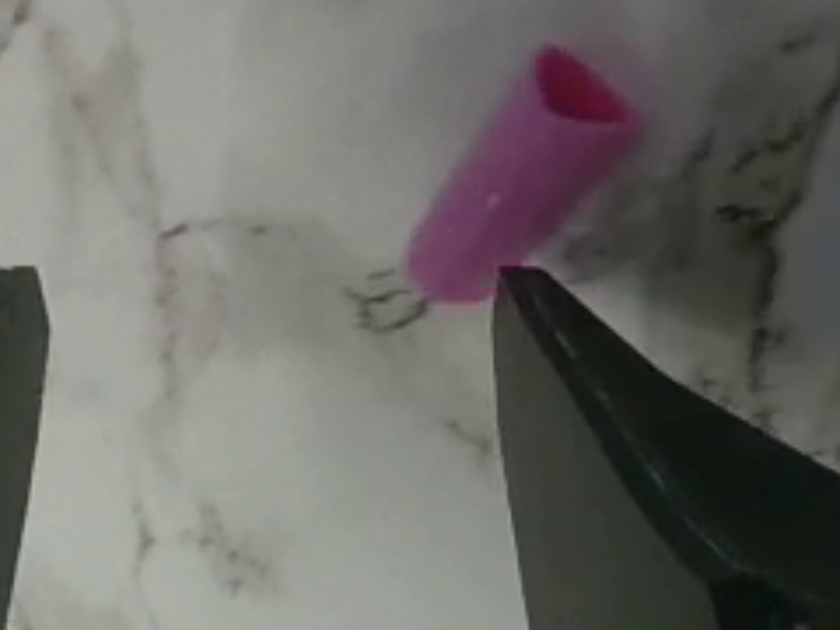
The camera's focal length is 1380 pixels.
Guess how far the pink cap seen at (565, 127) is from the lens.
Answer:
I'd estimate 142 millimeters.
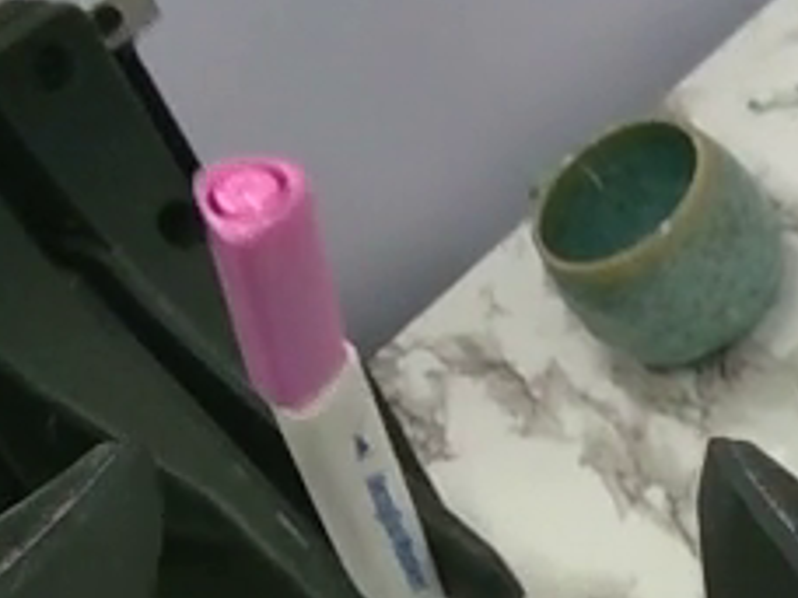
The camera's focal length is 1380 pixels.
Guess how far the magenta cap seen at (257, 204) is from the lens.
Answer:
I'd estimate 147 millimeters.
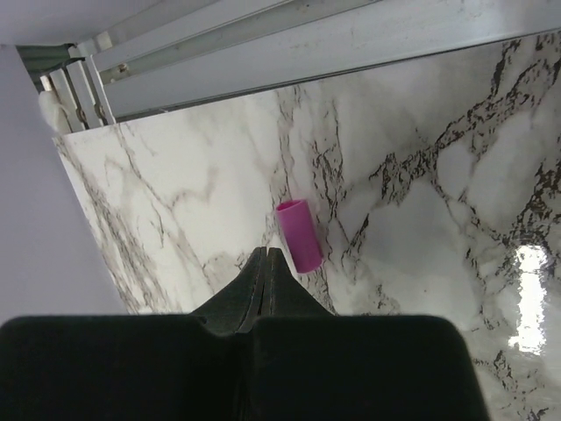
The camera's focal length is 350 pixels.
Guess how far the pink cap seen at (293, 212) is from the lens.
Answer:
I'd estimate 141 millimeters.
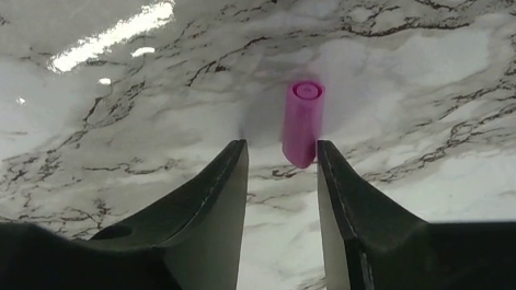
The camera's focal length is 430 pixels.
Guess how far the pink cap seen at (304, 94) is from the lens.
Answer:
I'd estimate 136 millimeters.
